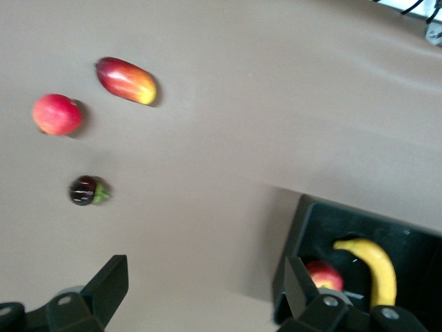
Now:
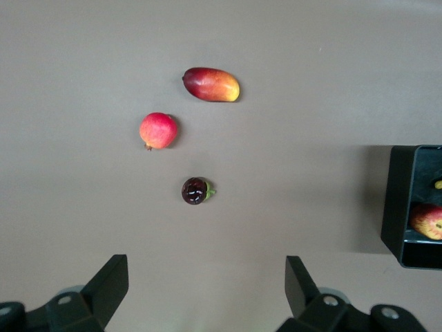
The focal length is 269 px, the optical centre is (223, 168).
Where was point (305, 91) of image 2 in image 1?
[226, 114]
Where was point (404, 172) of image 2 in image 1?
[299, 224]
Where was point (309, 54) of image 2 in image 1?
[238, 76]
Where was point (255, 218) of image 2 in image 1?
[147, 234]
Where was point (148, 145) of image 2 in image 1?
[40, 128]
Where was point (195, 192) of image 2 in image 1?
[84, 192]
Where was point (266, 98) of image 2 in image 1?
[184, 110]
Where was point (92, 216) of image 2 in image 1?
out of view
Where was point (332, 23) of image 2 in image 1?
[268, 51]
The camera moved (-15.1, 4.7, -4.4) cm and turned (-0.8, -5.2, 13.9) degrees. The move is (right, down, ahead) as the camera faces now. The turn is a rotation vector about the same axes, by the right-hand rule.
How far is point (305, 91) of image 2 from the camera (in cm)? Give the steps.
Match in image 1: (226, 114)
Lens distortion: small
Without the rotation = (226, 114) rotated by (0.8, 5.2, -13.9) degrees = (237, 108)
Parallax in x = 237 − 305 = -68 px
Pixels from centre = 237 − 223 = 14 px
Depth = (focal length × move right − pixels from centre × move ahead) / parallax = (269 × (-15.1) − 14 × (-4.4)) / (-68) = (-4061.9 − (-61.6)) / (-68) = -4000.3 / (-68) = 58.8 cm
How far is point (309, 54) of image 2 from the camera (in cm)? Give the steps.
Match in image 1: (238, 76)
Lens distortion: small
Without the rotation = (238, 76) rotated by (0.8, 5.2, -13.9) degrees = (239, 67)
Parallax in x = 239 − 309 = -70 px
Pixels from centre = 239 − 223 = 16 px
Depth = (focal length × move right − pixels from centre × move ahead) / parallax = (269 × (-15.1) − 16 × (-4.4)) / (-70) = (-4061.9 − (-70.4)) / (-70) = -3991.5 / (-70) = 57.0 cm
